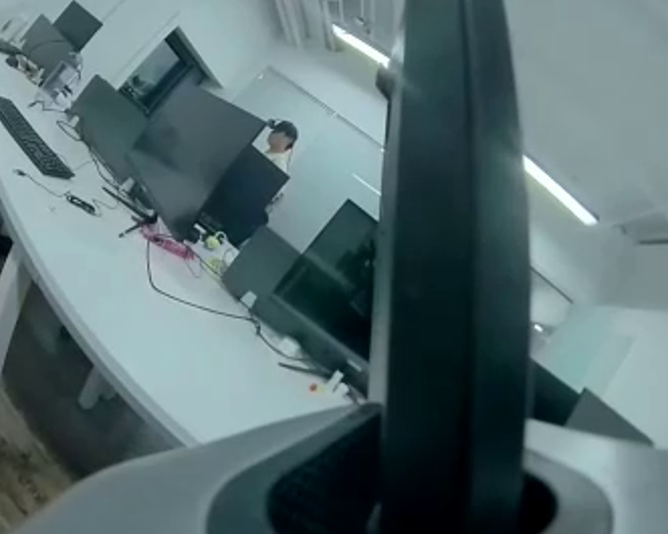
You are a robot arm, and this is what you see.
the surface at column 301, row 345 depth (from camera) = 96.7 cm
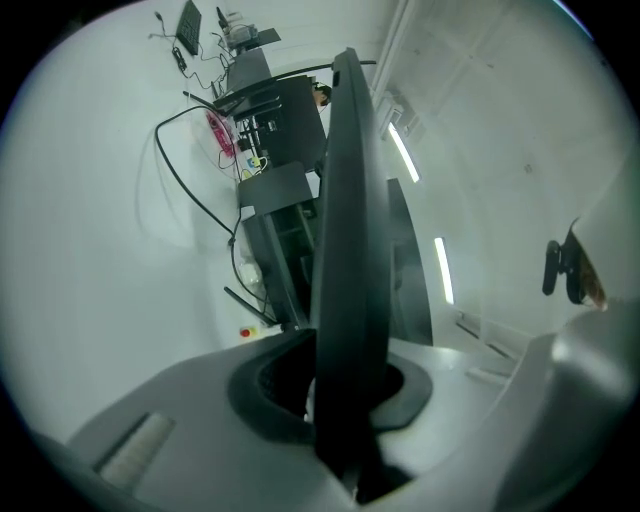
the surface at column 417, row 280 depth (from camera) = 35.8 cm
